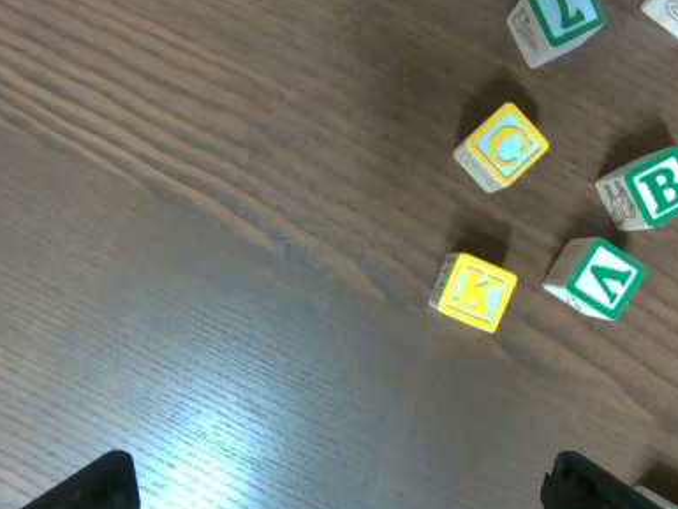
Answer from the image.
Q: If you traced a finger across the picture starting from its left side, would it hit the wooden cube @ (647, 192) after the yellow-topped cube @ (476, 284)?
A: Yes.
Q: Seen by the camera, which item is not farther left, the block @ (506, 147) or the wooden cube @ (647, 192)?
A: The wooden cube.
Q: Which of the block @ (506, 147) or the yellow-topped cube @ (476, 284) survives longer if the picture is cropped downward from its top?
A: The yellow-topped cube.
Q: On which side of the block @ (506, 147), right or left as the camera sees it, should a brace go so it doesn't tip when the gripper pushes it sideways?
A: Right.
